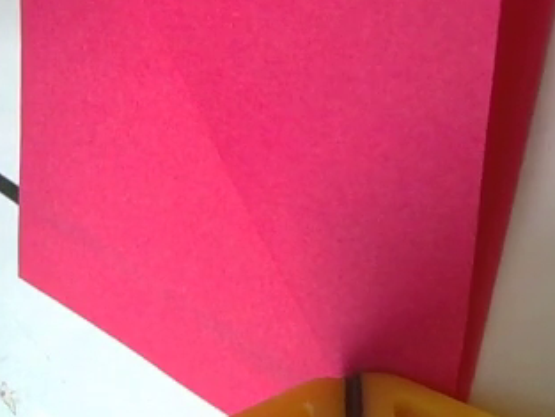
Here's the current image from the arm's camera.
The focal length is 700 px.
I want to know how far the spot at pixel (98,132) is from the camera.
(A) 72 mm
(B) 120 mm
(B)
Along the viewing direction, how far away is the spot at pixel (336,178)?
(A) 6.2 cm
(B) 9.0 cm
(B)
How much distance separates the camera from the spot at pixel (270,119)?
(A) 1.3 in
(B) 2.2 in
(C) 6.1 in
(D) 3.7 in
(D)
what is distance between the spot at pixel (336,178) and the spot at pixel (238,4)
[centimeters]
2.7 cm
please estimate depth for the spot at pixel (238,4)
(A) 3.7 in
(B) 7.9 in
(A)
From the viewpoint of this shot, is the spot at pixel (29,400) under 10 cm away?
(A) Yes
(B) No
(B)
